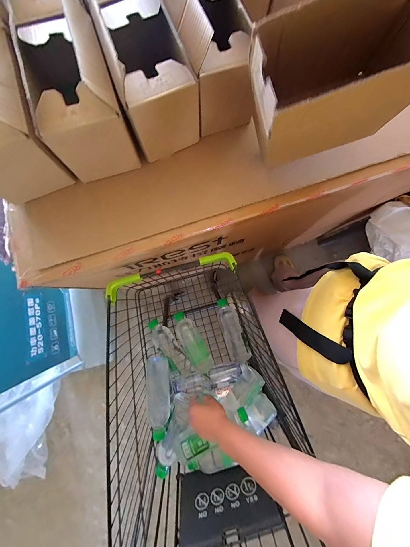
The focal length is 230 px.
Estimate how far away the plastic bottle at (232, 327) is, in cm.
75.8
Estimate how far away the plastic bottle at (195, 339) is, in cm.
73.8
